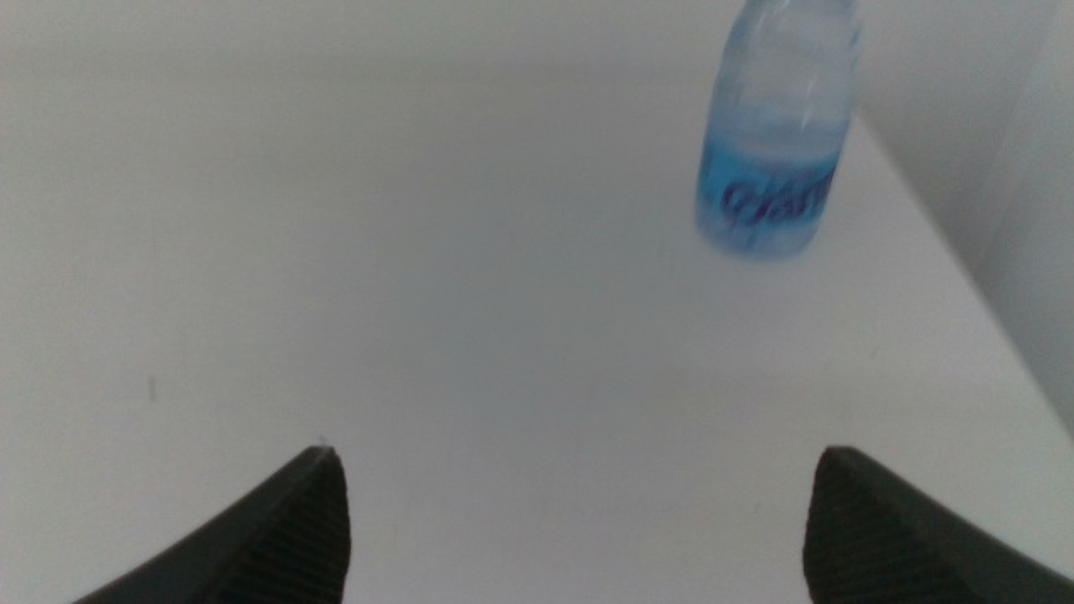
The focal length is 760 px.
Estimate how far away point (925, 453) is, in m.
0.311
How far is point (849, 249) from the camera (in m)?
0.432
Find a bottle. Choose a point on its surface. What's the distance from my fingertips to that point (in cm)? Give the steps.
Where the fingertips would meet: pixel (572, 511), depth ≈ 11.9 cm
Bottle: pixel (781, 109), depth ≈ 35.3 cm
Ahead = object depth - fingertip depth = 35.3 - 11.9 = 23.4 cm
Right of the fingertips ≈ 11.1 cm
Down from the fingertips ≈ -12.3 cm
Total distance = √(ahead² + right² + down²) = √(23.4² + 11.1² + (-12.3)²) = 28.7 cm
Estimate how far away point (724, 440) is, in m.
0.315
